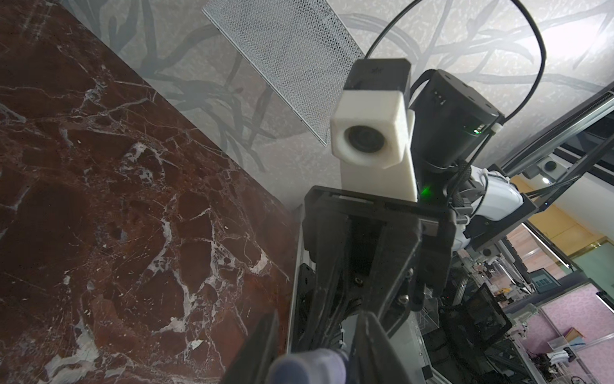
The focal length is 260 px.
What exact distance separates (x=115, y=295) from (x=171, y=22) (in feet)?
1.811

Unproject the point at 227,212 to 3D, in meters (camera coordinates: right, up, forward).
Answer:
(-0.160, -0.038, 0.542)

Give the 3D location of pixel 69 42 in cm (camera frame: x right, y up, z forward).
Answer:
(-43.2, 25.6, 48.1)

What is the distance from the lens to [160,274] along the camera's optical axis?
372 millimetres

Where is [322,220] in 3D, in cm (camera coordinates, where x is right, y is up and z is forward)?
(1.0, -1.7, 17.1)

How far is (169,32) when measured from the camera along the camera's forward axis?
0.600 metres

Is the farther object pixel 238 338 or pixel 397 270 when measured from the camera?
pixel 238 338

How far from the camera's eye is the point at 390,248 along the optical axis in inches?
5.81

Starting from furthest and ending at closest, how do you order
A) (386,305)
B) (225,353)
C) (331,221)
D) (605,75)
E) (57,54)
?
(605,75) > (57,54) > (225,353) > (331,221) > (386,305)

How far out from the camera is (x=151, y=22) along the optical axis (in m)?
0.591

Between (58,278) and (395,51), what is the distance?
0.687 m

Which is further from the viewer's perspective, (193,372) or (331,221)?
(193,372)

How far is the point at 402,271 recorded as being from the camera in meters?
0.139

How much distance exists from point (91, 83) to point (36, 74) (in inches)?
2.86

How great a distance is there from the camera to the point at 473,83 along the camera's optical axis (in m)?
0.623

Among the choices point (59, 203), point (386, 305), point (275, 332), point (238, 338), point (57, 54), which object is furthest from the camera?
point (57, 54)

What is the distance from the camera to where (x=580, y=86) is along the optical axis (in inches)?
24.25

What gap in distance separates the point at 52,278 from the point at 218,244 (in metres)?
0.219

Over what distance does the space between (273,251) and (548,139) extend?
75.0 centimetres

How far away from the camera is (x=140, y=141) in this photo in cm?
47.7

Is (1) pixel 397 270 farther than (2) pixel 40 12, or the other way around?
(2) pixel 40 12

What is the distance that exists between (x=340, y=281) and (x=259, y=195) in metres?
0.517

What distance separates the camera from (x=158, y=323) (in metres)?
0.338
